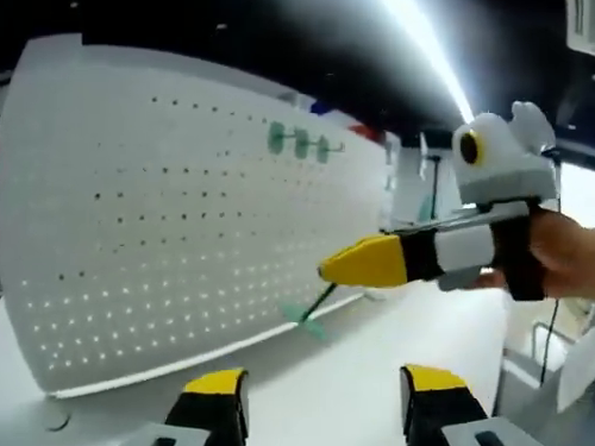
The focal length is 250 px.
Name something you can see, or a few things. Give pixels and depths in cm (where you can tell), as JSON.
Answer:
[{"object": "green hook assembly", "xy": [306, 314]}, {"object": "white table", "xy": [340, 355], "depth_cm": 35.1}, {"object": "white perforated mounting plate", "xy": [175, 223], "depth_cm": 26.5}, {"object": "bright ceiling light strip", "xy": [425, 45], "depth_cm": 186.7}]

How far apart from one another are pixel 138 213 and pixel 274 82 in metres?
3.510

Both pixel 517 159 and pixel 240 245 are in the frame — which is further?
pixel 240 245

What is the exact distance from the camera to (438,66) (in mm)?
2129

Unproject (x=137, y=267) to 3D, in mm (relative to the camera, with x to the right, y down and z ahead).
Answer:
(-178, 43, 236)

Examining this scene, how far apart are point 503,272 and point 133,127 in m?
0.370

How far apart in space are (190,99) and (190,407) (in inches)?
11.41

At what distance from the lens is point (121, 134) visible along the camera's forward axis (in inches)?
7.99

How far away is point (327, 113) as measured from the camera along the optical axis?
12.846ft

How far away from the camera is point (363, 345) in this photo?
1.246 feet

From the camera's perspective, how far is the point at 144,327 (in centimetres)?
24.3

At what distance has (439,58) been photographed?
200.0cm

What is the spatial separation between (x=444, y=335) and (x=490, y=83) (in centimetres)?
354.0

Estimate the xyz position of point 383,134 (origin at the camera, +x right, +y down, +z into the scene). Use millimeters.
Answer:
(1675, -1801, 4648)

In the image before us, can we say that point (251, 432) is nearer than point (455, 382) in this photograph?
No

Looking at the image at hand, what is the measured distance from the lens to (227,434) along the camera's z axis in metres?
0.057

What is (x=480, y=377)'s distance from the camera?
0.855 ft

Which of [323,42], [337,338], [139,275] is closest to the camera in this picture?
[139,275]
